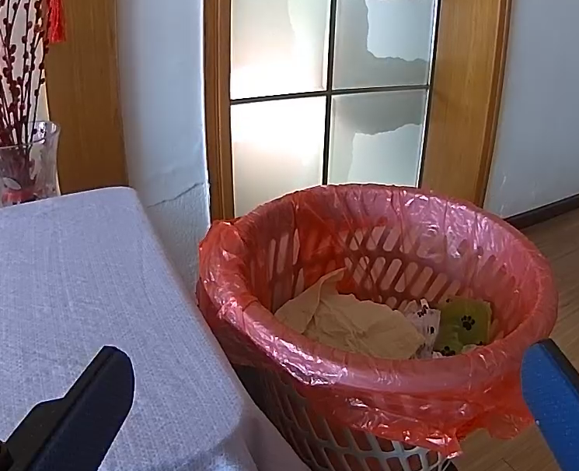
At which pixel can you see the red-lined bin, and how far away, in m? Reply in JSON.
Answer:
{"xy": [377, 314], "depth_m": 0.458}

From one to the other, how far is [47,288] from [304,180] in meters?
1.36

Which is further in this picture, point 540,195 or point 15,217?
point 540,195

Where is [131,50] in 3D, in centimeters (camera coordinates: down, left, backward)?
(-39.5, 34.9, -94.9)

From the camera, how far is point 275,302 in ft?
1.56

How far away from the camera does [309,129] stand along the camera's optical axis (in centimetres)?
158.9

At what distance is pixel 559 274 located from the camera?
161.5 cm

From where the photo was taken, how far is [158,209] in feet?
3.76

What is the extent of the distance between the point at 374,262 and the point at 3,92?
54.8 centimetres

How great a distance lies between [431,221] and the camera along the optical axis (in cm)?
49.9

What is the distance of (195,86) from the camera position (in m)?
1.05

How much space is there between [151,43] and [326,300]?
2.490ft

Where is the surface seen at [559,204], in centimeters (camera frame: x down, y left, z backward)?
(-13.7, -127.2, -201.8)

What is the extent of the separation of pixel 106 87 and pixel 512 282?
0.87 m

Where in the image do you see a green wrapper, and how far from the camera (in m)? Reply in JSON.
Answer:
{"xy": [466, 321], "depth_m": 0.470}

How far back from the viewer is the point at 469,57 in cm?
151.6

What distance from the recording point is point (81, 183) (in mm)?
1003

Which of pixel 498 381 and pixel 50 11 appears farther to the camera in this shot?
pixel 50 11

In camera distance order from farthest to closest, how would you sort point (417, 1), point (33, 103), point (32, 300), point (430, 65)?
point (430, 65) → point (417, 1) → point (33, 103) → point (32, 300)
